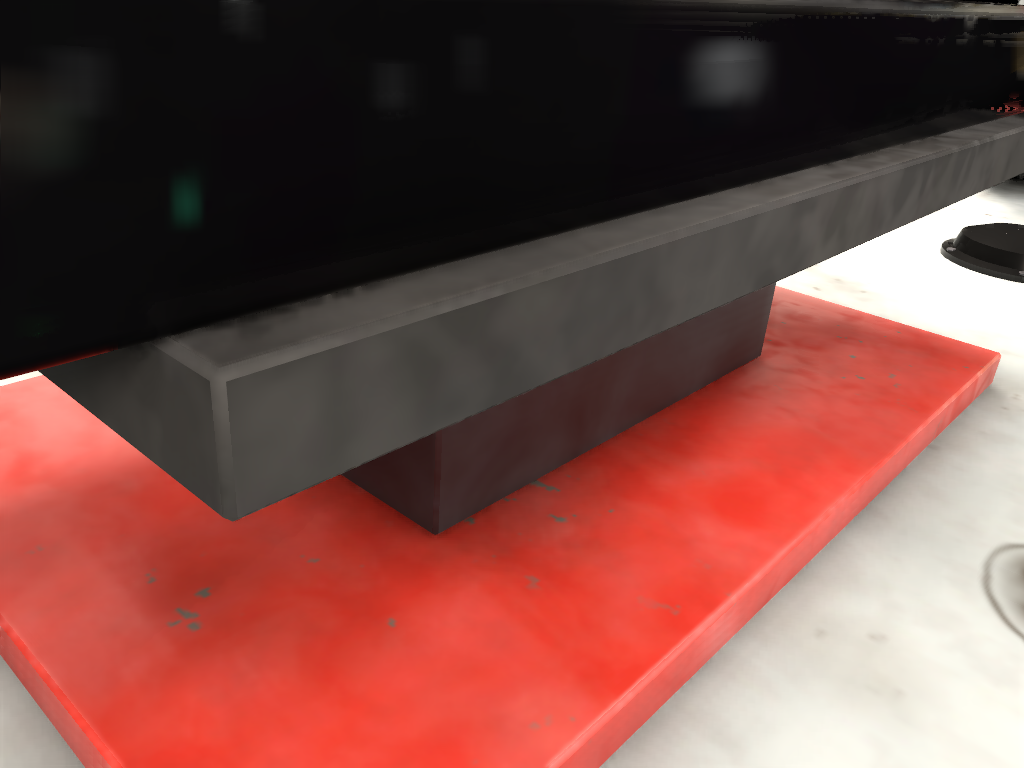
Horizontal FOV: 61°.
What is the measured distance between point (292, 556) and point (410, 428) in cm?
15.8

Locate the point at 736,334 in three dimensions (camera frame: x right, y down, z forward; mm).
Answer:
(112, -25, 429)

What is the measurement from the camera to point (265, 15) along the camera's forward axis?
0.115 metres

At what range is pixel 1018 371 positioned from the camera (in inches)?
20.57

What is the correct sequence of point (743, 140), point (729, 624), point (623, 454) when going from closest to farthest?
point (743, 140) → point (729, 624) → point (623, 454)

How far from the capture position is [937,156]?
0.312m

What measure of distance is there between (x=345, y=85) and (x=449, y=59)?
0.021m

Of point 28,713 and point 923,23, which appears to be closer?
point 28,713

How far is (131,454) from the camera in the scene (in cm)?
33.5

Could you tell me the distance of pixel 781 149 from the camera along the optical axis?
243mm

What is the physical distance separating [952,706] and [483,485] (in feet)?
0.550

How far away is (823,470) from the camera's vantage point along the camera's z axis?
0.360m

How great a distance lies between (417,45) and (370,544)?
19.5cm

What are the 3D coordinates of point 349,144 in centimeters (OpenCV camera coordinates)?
(-2.5, -3.7, 13.2)

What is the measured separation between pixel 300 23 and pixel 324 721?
0.576 ft

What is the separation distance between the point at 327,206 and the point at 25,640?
185mm

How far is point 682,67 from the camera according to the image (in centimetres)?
19.2

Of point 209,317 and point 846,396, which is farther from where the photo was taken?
point 846,396

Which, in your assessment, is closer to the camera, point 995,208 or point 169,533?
point 169,533

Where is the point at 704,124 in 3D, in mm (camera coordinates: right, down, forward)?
(46, -62, 207)

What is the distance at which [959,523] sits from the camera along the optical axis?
0.368m

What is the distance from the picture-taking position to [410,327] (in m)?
0.138

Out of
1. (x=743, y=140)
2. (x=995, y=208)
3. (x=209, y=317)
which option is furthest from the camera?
(x=995, y=208)
